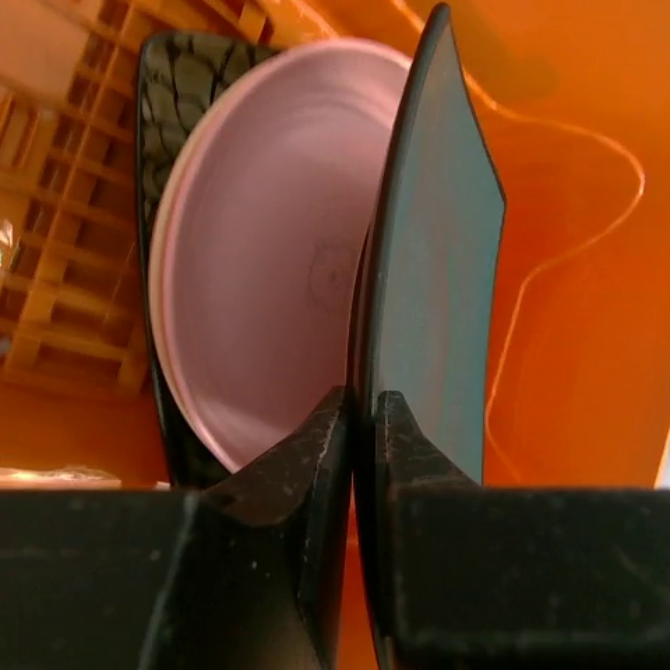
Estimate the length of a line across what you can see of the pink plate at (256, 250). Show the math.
True size ≈ 15.4 cm
Edges: (218, 457), (302, 46)
Apparent size = √((302 − 218)² + (457 − 46)²) = 419 px
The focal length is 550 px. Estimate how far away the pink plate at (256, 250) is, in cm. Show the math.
Distance = focal length × true size / apparent size = 550 × 15.4 / 419 = 20.2 cm
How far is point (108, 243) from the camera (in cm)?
20.8
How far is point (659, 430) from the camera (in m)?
0.292
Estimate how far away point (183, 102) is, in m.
0.197
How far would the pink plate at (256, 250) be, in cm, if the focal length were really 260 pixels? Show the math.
Distance = focal length × true size / apparent size = 260 × 15.4 / 419 = 9.6 cm
